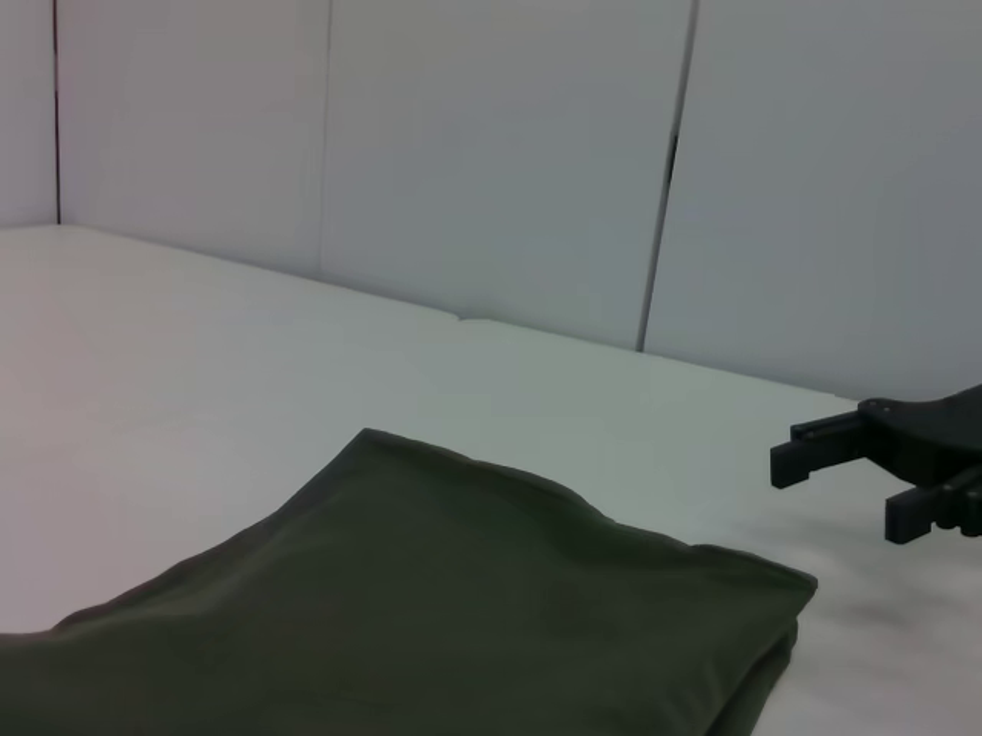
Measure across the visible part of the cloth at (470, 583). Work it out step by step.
Physical span ≈ 30.0 cm
Edges: (148, 583), (813, 583)
Apparent span = 813 − 148 = 665 px
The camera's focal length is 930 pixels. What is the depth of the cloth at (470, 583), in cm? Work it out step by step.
Depth = focal length × physical span / apparent span = 930 × 30.0 / 665 = 42.0 cm
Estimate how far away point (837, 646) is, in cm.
40.0
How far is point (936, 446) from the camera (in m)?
0.411
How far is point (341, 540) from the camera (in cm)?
43.9
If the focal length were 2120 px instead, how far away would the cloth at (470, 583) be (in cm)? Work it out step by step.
Depth = focal length × physical span / apparent span = 2120 × 30.0 / 665 = 95.6 cm
